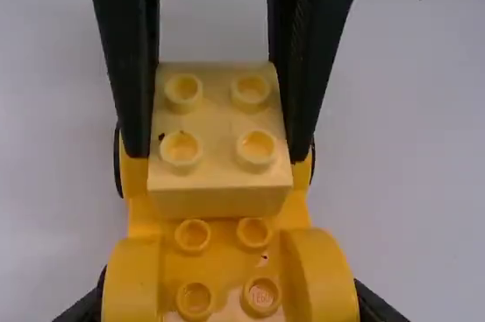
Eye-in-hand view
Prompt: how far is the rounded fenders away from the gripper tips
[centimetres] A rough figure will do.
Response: 3

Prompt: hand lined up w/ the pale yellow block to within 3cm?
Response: no

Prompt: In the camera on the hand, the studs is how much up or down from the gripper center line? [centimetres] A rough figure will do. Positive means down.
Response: -2

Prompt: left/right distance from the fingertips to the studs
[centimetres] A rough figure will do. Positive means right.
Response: -1

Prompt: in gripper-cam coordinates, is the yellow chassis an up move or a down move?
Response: up

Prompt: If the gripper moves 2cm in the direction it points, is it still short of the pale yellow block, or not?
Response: no

